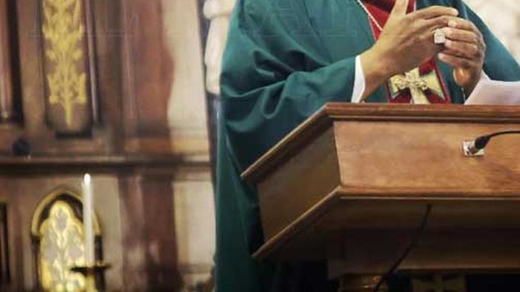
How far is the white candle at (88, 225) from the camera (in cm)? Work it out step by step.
Edge pixels: (86, 173), (91, 266)
True size ~ 31.3 cm
Size in the image = sqrt((91 - 86)**2 + (266 - 173)**2) = 93 px
Focal length ~ 3590 px
Distance from the camera = focal length * true size / size in the image = 3590 * 31.3 / 93 = 1208.2 cm
